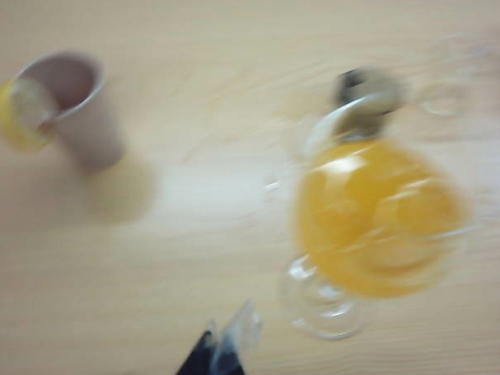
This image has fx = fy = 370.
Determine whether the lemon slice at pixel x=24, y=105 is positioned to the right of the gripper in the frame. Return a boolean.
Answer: false
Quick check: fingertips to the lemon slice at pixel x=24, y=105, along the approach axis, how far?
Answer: 21.7 centimeters
